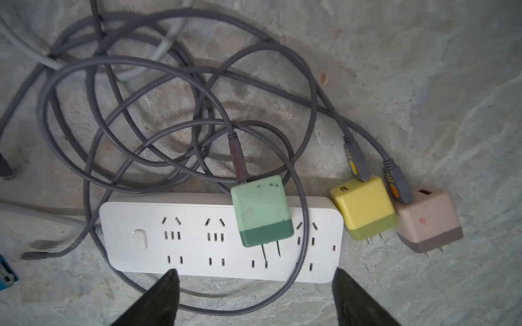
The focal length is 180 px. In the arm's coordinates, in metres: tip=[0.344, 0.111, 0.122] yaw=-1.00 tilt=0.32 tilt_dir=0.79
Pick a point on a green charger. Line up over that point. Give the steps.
Green charger: at (263, 216)
Going straight down, the gripper lands at: (258, 233)
Offset right in the image ≈ 0.004 m
Offset up in the image ≈ 0.012 m
Image right, in the arm's axes = (cos(yaw), sin(yaw)) = (cos(-1.00), sin(-1.00)) = (0.540, -0.841)
Image up, in the arm's axes = (-sin(yaw), cos(yaw)) = (0.841, 0.540)
Move = offset right · image right + offset up · image up = 0.004 · (0.540, -0.841) + 0.012 · (0.841, 0.540) = (0.012, 0.003) m
New position = tip + move = (0.344, 0.111) + (0.012, 0.003) = (0.356, 0.114) m
Length of the move = √(0.012² + 0.003²) = 0.012 m
Lined up before moving (within 0.02 m)? 0.012 < 0.02, so yes
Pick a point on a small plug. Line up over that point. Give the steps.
Small plug: at (356, 157)
Going straight down, the gripper lands at: (258, 233)
Offset right in the image ≈ 0.085 m
Offset up in the image ≈ 0.052 m
Image right, in the arm's axes = (cos(yaw), sin(yaw)) = (cos(-1.00), sin(-1.00)) = (0.540, -0.841)
Image up, in the arm's axes = (-sin(yaw), cos(yaw)) = (0.841, 0.540)
Move = offset right · image right + offset up · image up = 0.085 · (0.540, -0.841) + 0.052 · (0.841, 0.540) = (0.090, -0.043) m
New position = tip + move = (0.344, 0.111) + (0.090, -0.043) = (0.434, 0.068) m
Length of the move = √(0.090² + (-0.043)²) = 0.100 m
Lined up before moving (within 0.02 m)? 0.100 ≥ 0.02, so no
